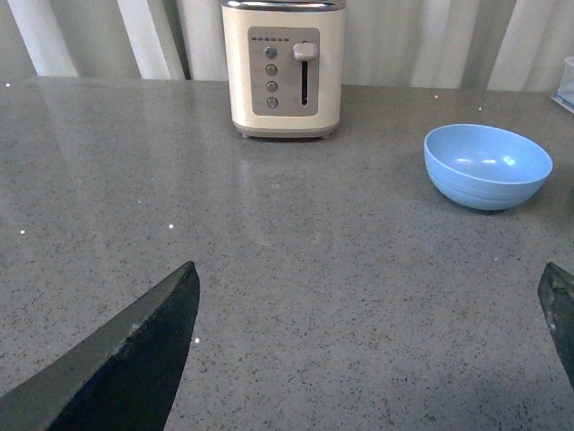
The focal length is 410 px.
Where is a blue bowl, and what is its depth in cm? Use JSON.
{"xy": [489, 169], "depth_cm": 48.7}
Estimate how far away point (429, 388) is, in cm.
26.9
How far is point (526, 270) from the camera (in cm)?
36.7
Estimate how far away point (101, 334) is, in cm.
7.2
